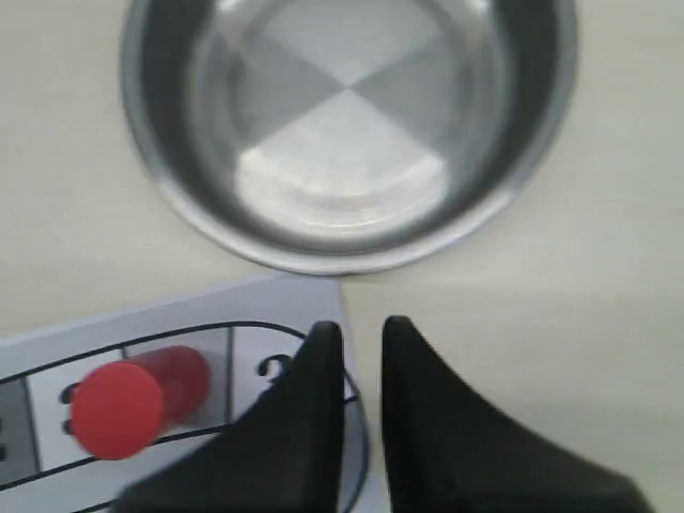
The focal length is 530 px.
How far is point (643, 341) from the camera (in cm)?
23.9
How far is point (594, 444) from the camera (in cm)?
23.5
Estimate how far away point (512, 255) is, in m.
0.244
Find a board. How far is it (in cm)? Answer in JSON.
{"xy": [64, 332], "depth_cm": 24.2}
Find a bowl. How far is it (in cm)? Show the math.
Position in the image: (150, 161)
Edges: (133, 137), (554, 137)
Size in pixels = 554 − 133 = 421 px
Actual size ≈ 16.5 cm
Depth = focal length × actual size ÷ size in pixels = 530 × 16.5 ÷ 421 = 20.8 cm
